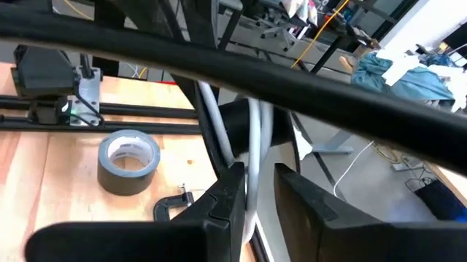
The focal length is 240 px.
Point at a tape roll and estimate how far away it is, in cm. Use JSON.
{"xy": [128, 143], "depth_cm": 46.1}
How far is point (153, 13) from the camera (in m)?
0.090
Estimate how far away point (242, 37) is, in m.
3.095
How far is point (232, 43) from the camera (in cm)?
285.6
